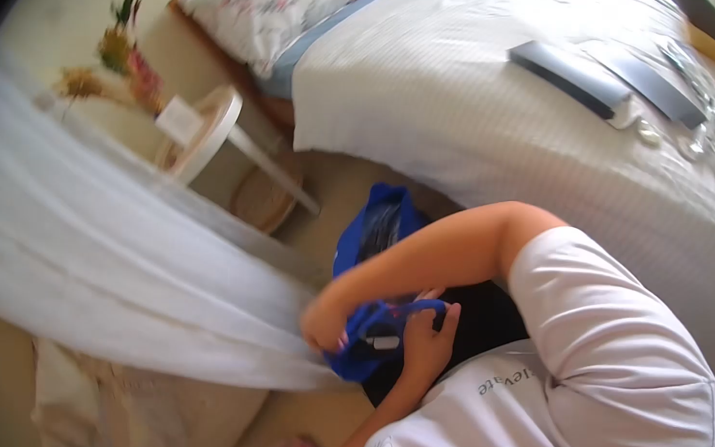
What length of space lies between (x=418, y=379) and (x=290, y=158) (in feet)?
3.177

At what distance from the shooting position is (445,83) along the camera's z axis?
0.428 meters

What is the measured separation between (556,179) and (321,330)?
0.370 meters

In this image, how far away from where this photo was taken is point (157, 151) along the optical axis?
89.7 cm

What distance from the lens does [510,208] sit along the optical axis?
0.887 ft

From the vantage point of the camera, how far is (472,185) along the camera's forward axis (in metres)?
0.464

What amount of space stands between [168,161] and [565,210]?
1.020 metres

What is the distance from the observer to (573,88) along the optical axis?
0.301 m

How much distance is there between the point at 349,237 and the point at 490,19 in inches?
22.12

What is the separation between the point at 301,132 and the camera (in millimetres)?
752

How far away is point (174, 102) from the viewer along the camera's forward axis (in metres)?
0.675

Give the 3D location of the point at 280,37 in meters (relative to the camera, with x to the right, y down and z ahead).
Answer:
(-0.240, -0.549, 0.732)

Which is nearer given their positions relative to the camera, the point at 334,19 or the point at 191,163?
the point at 191,163

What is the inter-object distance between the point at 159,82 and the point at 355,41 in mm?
536

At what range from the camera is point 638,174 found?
23.2cm

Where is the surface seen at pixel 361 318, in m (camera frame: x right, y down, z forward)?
(0.005, 0.154, 0.468)

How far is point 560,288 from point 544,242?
50mm

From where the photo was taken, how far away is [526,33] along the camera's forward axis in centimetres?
40.7

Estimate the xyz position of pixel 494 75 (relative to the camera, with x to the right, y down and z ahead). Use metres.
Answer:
(0.203, -0.238, 0.388)
